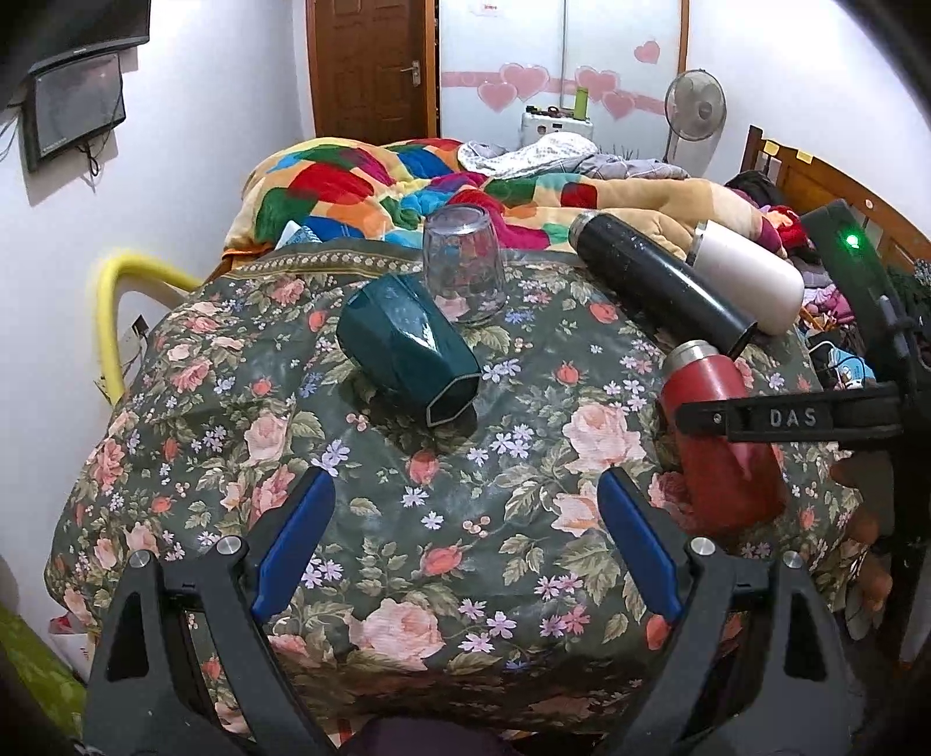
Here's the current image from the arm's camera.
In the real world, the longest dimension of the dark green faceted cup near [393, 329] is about 10.1 centimetres.
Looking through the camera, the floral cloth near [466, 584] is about 16.1 centimetres away.
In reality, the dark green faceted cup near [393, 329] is 6.0 centimetres wide.
